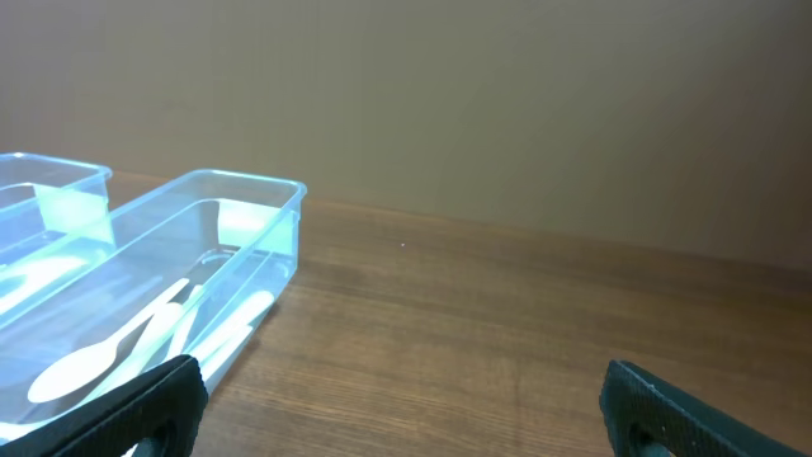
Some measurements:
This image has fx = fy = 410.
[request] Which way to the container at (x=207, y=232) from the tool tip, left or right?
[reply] Compared with the jaws, the container at (x=207, y=232) is off to the left.
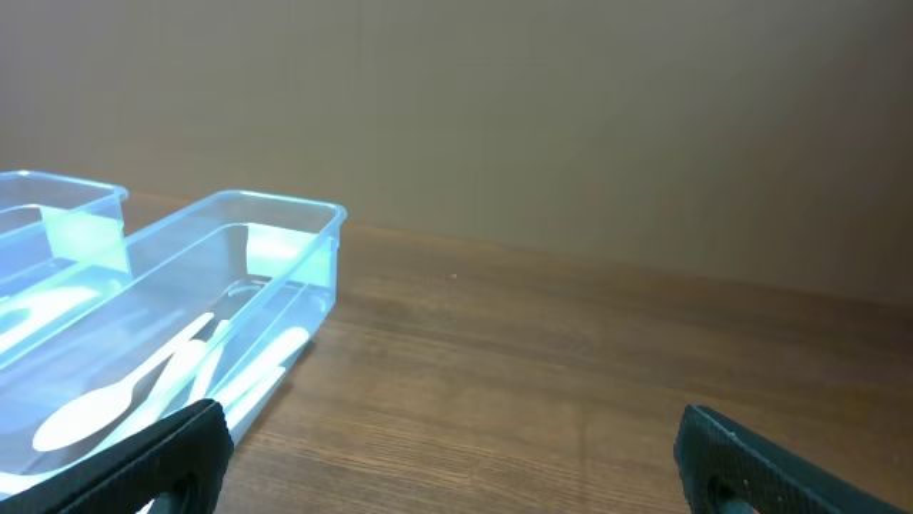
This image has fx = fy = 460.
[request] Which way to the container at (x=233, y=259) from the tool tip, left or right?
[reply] Compared with the jaws, the container at (x=233, y=259) is off to the left.
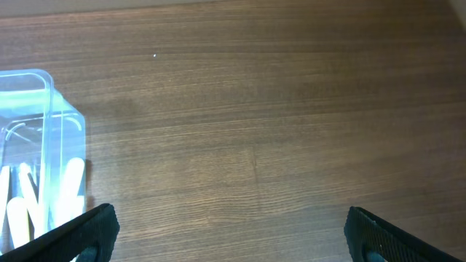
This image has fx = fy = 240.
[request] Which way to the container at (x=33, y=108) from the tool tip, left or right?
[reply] Compared with the jaws, the container at (x=33, y=108) is off to the left.
